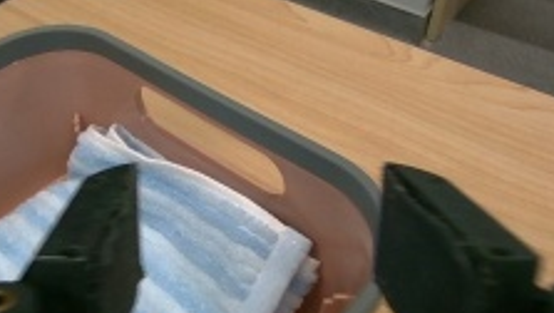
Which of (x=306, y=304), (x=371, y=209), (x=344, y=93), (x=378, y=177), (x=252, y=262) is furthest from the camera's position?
(x=344, y=93)

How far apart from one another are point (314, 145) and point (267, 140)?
0.019m

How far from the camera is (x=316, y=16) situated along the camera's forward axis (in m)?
0.417

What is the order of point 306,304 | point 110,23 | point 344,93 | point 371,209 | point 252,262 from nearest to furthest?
point 371,209, point 252,262, point 306,304, point 344,93, point 110,23

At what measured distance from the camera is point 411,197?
90 millimetres

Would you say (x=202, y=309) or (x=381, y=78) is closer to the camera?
(x=202, y=309)

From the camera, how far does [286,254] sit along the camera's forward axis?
20.4 centimetres

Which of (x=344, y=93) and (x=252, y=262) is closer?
(x=252, y=262)

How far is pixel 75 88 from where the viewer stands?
0.255m

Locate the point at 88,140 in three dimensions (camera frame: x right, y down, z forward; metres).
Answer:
(-0.090, -0.008, 0.249)

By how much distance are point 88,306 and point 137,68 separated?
175mm

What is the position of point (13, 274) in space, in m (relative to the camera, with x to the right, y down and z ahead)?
(-0.111, 0.050, 0.215)

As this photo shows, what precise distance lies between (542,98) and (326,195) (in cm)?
22.5

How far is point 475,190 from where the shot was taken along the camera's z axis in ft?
0.981

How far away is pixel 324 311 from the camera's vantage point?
216 mm

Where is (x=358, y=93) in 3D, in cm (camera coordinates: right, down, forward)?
(5.1, -4.0, 35.5)

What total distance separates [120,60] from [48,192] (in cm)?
7.6

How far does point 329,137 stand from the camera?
324 mm

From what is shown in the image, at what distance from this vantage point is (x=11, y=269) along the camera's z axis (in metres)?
0.217

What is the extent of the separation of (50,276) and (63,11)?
39.7 centimetres

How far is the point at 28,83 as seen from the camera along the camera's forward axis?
9.61 inches

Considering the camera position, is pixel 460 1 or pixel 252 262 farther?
pixel 460 1

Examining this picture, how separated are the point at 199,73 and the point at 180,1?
0.097m
